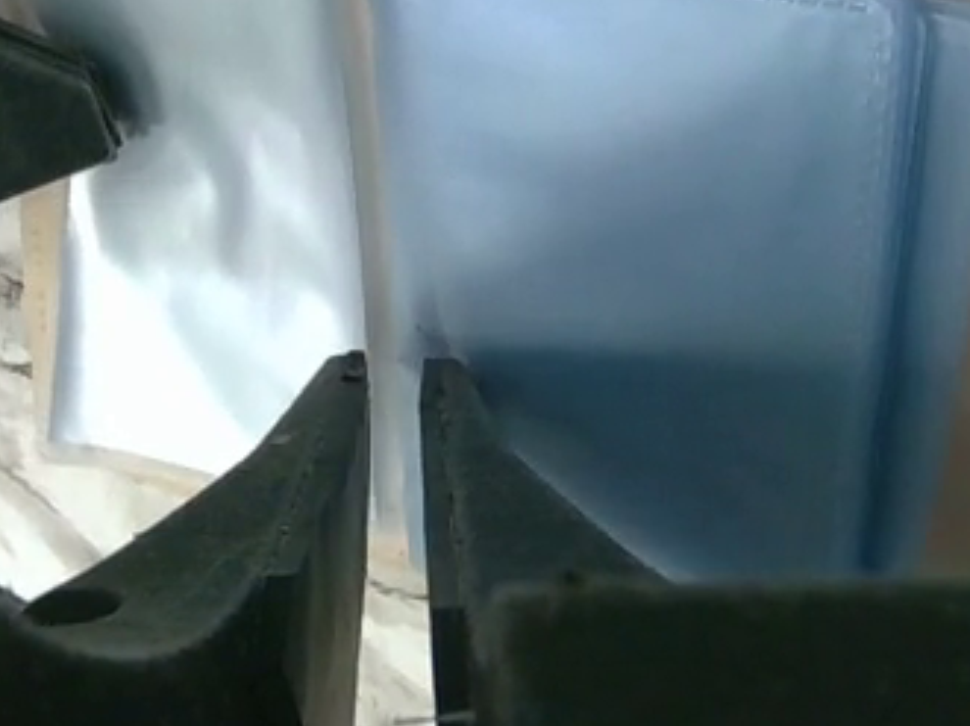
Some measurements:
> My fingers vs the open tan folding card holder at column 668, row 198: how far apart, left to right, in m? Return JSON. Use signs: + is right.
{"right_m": 0.029}
